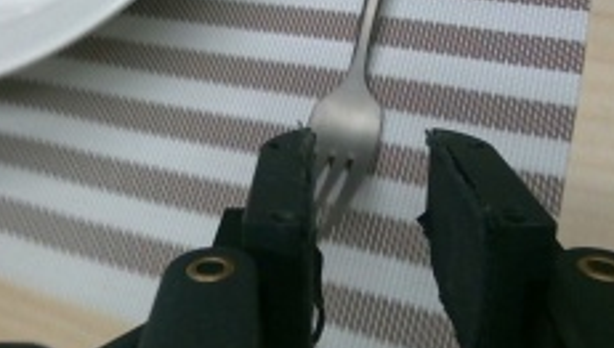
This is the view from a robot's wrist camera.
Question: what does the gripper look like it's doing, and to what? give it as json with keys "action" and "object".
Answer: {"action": "reaching to grasp or place", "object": "fork"}

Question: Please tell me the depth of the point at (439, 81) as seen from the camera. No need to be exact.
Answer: 0.18 metres

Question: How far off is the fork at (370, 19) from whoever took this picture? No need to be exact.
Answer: 0.19 metres

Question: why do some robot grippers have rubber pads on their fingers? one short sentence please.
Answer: rubber adds friction so held things are less likely to slip.

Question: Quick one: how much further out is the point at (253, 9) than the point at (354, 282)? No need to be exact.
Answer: 0.04 metres

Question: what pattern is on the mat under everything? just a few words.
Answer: brown and white stripes

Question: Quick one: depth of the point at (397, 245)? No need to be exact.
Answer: 0.17 metres

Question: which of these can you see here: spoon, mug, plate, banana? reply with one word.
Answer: plate

